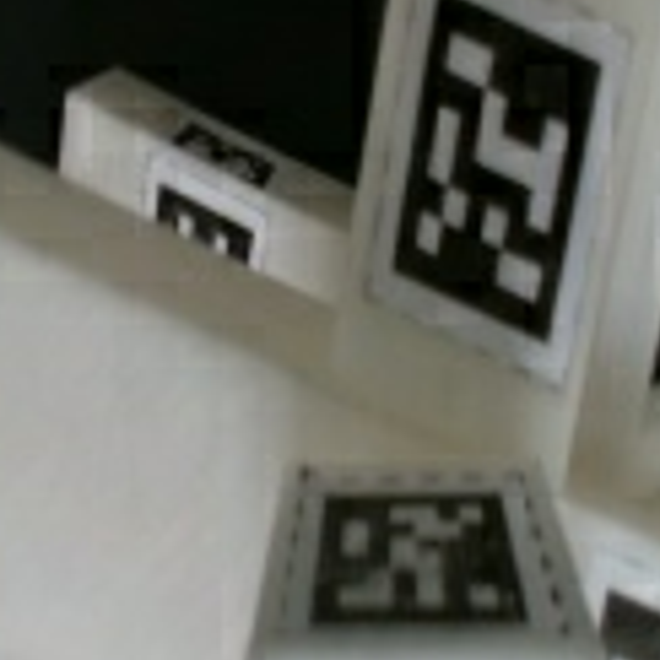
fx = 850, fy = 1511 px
- Can you measure the surface at x=332, y=516 to the surface at x=614, y=478? Measure in mm. A rough figure will do.
- 50 mm
- Which one is more distant from the lens: the surface at x=586, y=522 or the surface at x=359, y=522?
- the surface at x=586, y=522
- Would you say the surface at x=608, y=419 is behind the surface at x=489, y=543, depth-wise, from the camera's view? True or false?
- true
- Estimate depth: the surface at x=359, y=381. Measure in mm. A rough figure will do.
- 106 mm
- Is the surface at x=614, y=478 farther from the camera than the surface at x=332, y=516? True or false?
- true
- Let me check the distance from the surface at x=586, y=522 to the surface at x=359, y=381. Measure in mm. A rough figure will do.
- 30 mm
